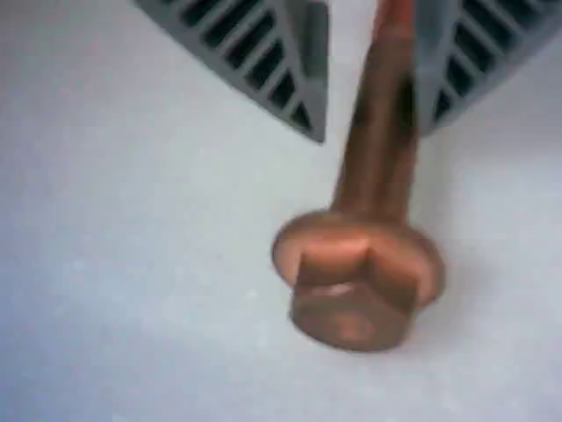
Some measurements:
Pick the nearer of pixel (x=347, y=80) and pixel (x=180, y=270).
Closer: pixel (x=347, y=80)
i need the depth for pixel (x=31, y=348)
Report lengths in inches. Roughly is fine.
Close to 6 in.
How far do you reckon pixel (x=347, y=80) is from pixel (x=68, y=333)? Report lengths in inches. Roughly is fine.
I get 5 in.
Which has more distance from the camera: pixel (x=68, y=333) or pixel (x=291, y=136)?
I'd go with pixel (x=68, y=333).
Check whether the distance from the camera to pixel (x=469, y=120) exceeds 4 in.
Yes.
